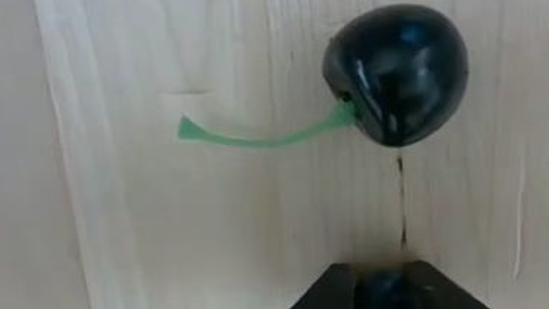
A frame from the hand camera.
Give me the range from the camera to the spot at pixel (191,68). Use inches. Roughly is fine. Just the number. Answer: 4
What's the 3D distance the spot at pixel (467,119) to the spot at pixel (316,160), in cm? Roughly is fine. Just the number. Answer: 3
